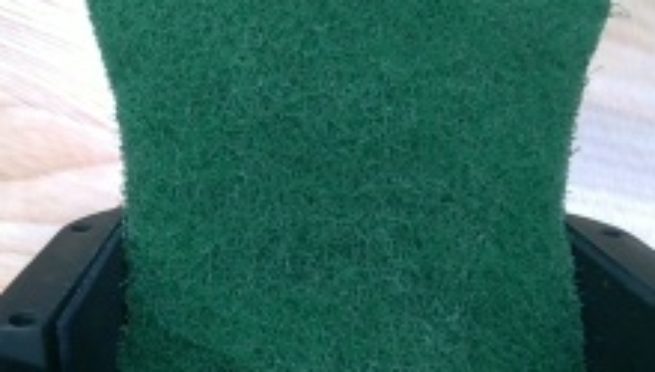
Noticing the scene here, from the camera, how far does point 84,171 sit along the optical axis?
0.179 m

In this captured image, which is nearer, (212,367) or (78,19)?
(212,367)

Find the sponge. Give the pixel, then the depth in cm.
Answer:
(355, 218), 8.0 cm

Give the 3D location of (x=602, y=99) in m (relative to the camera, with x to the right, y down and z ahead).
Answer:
(0.074, -0.023, 0.182)

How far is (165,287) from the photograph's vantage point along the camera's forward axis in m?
0.081

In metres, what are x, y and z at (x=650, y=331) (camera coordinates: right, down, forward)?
(0.036, 0.017, 0.075)

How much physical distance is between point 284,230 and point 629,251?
0.046 m

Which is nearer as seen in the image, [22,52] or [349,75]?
[349,75]

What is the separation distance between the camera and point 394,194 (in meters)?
0.081

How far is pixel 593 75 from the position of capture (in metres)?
0.184

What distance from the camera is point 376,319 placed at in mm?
78

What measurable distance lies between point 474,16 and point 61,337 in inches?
2.45

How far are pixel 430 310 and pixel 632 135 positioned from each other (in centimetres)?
12.3

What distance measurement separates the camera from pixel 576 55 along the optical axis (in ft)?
0.286

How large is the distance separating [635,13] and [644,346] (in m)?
0.141

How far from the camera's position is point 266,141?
0.267ft

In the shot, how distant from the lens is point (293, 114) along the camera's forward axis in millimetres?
81
